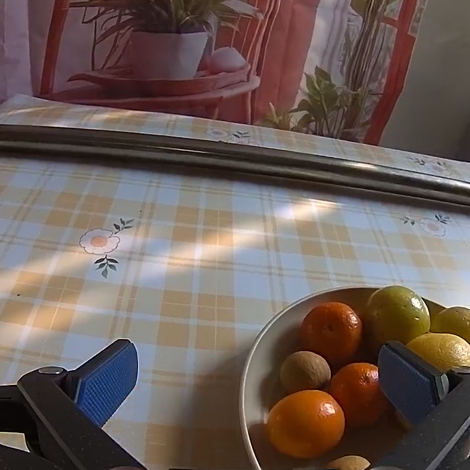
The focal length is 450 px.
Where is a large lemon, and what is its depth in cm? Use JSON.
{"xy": [444, 350], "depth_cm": 21.5}
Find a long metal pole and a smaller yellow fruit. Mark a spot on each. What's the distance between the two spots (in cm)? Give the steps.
Long metal pole: at (186, 154), depth: about 42.3 cm
Smaller yellow fruit: at (305, 369), depth: about 23.4 cm
Offset in the image plane: about 18.0 cm
Depth offset = 42.3 - 23.4 = 18.9 cm
Total distance = sqrt(offset in the image plane^2 + depth offset^2) = sqrt(18.0^2 + 18.9^2) = 26.1 cm
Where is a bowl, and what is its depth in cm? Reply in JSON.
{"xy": [279, 337], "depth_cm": 25.8}
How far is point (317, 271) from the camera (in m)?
0.345
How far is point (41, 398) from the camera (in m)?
0.083
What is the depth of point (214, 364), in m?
0.259
